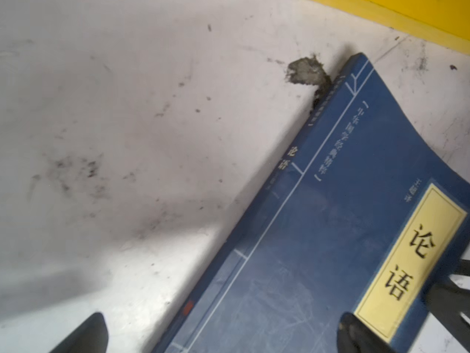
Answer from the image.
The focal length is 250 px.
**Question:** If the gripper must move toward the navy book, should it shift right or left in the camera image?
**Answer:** Right

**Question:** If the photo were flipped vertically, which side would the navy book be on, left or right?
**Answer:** Right

